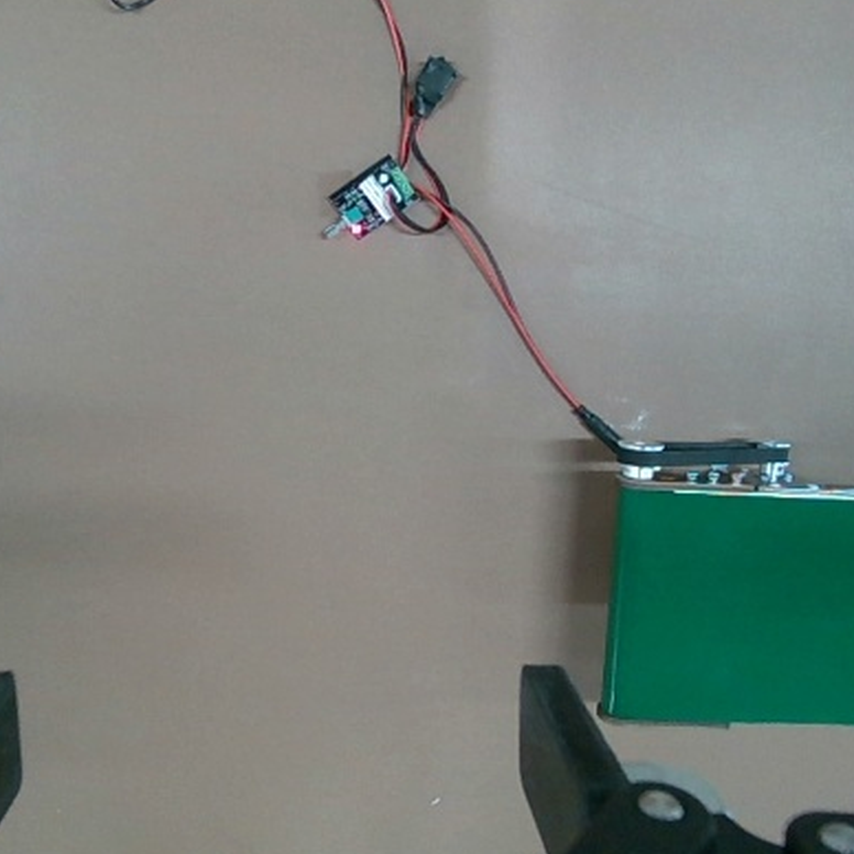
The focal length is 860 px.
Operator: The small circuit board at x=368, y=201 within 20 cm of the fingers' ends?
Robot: No.
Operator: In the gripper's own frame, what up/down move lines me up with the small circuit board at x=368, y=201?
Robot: 13.5 cm up.
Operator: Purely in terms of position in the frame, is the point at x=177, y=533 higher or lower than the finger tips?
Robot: Higher.
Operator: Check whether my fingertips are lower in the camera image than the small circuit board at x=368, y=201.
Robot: Yes.
